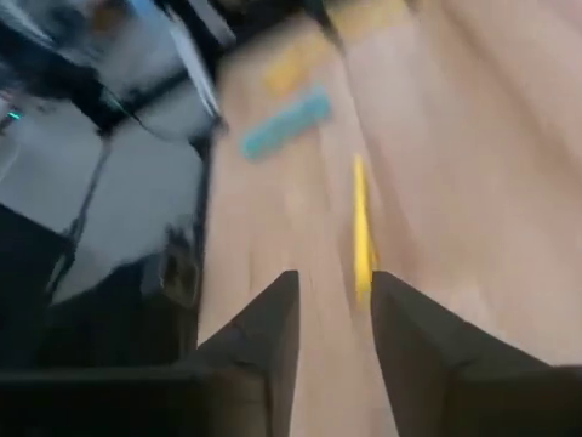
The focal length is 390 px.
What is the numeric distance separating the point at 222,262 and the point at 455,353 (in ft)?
1.15

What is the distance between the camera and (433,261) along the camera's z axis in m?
0.28

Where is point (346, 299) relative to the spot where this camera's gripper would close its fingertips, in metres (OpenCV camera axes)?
(0.030, 0.043, 0.195)

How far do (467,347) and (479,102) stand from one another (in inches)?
13.07

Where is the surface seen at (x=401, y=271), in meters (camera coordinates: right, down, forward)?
(0.083, 0.040, 0.293)

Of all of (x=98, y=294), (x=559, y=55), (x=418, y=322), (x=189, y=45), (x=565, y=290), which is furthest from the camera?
(x=189, y=45)

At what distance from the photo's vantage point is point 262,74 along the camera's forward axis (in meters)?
0.57

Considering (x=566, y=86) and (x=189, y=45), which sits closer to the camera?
(x=566, y=86)

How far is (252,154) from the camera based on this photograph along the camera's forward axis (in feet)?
1.55

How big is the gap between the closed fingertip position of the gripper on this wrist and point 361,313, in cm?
19.4

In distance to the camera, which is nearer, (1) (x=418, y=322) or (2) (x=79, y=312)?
(1) (x=418, y=322)

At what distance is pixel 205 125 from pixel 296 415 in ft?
1.33

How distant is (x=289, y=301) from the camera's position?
8.3cm

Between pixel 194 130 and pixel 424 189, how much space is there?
14.23 inches

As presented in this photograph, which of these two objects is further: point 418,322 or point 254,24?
point 254,24

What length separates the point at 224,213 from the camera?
1.438ft

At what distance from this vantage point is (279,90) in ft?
1.71

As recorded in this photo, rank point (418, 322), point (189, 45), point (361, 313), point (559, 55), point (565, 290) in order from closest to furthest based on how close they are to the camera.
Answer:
1. point (418, 322)
2. point (565, 290)
3. point (361, 313)
4. point (559, 55)
5. point (189, 45)

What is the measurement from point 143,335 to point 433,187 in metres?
0.31

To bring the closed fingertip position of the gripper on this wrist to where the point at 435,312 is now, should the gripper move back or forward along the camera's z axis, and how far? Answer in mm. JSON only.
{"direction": "back", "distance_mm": 30}

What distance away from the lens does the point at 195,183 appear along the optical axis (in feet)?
1.66

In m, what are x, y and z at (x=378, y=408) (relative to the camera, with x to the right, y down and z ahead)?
(0.057, 0.122, 0.250)

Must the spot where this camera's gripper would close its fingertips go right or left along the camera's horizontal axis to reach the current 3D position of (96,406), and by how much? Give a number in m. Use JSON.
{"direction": "left", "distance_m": 0.031}

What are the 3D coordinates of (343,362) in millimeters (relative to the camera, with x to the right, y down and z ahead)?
(38, 102, 278)

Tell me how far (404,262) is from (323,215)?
9.5cm

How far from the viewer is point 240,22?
64.7 centimetres

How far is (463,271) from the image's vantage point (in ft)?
0.88
